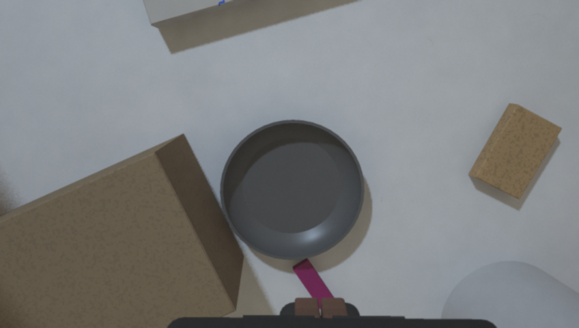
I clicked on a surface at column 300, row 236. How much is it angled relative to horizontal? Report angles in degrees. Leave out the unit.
32
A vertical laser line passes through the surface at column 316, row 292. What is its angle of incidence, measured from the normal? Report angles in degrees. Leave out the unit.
0
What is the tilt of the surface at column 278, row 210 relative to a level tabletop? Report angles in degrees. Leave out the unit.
0
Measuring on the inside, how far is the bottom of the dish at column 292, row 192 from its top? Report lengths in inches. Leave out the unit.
0.6
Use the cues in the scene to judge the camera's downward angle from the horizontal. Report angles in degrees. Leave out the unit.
79
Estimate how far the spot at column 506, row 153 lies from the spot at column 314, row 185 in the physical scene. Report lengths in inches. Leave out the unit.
5.1
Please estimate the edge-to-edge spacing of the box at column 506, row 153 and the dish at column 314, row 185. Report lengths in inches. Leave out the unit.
3.0
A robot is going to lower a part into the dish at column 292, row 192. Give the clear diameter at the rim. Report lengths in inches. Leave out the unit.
3.5
